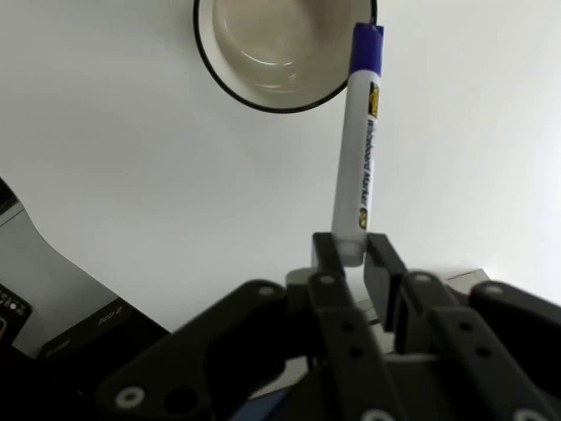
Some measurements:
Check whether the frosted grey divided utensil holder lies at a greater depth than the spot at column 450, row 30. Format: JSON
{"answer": null}
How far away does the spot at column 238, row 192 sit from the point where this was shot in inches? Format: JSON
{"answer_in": 14.8}
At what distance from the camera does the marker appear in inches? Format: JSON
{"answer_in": 6.9}
